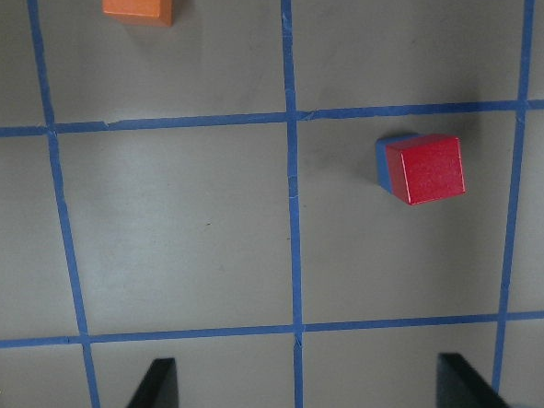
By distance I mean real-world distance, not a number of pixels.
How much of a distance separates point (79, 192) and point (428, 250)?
384 millimetres

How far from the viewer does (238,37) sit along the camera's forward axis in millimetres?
422

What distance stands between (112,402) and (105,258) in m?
0.18

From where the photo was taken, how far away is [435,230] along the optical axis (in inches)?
18.51

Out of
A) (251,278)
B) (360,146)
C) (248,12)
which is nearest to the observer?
(248,12)

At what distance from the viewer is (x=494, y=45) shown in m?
0.43

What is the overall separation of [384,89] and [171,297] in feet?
1.05

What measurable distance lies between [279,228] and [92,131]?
219mm

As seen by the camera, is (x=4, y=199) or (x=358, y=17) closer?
(x=358, y=17)

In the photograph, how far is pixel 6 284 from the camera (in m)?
0.47

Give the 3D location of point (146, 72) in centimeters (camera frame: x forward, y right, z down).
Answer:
(42.8, -12.4, -13.1)

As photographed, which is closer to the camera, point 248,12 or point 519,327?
point 248,12

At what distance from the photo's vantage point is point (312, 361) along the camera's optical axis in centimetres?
50.3

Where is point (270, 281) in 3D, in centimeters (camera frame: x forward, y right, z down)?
(48.0, -0.2, 8.7)

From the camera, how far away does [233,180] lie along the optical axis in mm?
453

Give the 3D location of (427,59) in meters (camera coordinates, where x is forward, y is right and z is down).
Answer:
(0.430, 0.156, -0.145)

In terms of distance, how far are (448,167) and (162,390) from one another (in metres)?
0.30

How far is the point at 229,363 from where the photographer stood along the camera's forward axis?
0.50 m

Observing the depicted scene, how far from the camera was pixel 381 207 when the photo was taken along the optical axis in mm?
463

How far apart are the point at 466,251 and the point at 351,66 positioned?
0.24 m

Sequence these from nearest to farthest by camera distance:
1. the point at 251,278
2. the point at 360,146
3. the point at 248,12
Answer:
1. the point at 248,12
2. the point at 360,146
3. the point at 251,278

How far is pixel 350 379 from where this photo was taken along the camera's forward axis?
1.671 feet

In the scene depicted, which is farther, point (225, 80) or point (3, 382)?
point (3, 382)
